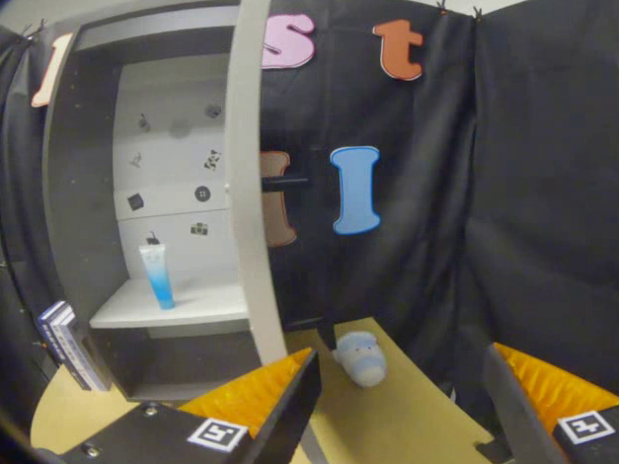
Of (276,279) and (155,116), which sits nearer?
(155,116)

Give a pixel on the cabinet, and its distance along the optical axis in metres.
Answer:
[159,186], 0.763 metres

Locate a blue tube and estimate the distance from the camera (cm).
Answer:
(157, 274), 50.6 cm

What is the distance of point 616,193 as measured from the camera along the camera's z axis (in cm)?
54.6

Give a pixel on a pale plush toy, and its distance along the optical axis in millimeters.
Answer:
(360, 356), 821 millimeters

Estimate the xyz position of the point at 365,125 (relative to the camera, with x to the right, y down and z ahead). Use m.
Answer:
(0.170, -0.402, 1.006)

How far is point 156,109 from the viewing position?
0.724 meters

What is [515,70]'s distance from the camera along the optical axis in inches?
32.48

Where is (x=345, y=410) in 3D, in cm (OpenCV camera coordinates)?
(5.5, 50.5, 69.0)

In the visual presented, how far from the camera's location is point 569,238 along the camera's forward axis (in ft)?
2.352

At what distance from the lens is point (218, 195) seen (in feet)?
2.615

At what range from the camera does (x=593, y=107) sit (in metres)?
0.566

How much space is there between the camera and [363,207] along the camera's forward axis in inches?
42.06

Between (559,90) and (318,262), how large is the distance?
39.94 inches

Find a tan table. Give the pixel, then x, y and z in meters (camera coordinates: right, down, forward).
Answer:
(396,442), at (0.145, 0.525, 0.542)

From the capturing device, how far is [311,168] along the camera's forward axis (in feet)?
3.290

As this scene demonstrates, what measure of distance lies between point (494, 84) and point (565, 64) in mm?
334

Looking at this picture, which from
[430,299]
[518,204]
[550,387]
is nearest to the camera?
[550,387]

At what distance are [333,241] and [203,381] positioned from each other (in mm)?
650

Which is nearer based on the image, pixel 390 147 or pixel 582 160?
pixel 582 160

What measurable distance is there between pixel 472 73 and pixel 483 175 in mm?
492
